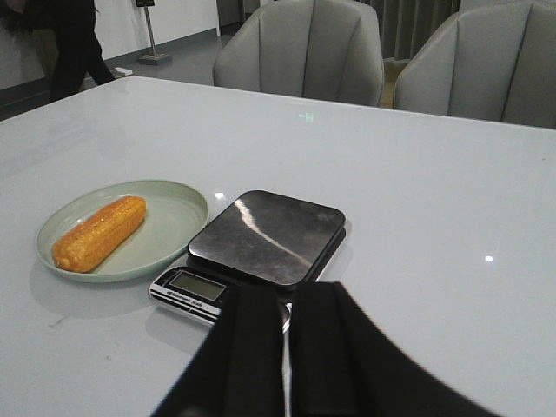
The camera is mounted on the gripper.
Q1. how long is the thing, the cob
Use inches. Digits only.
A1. 5.0

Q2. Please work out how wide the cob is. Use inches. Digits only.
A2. 1.7

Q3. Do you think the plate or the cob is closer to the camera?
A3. cob

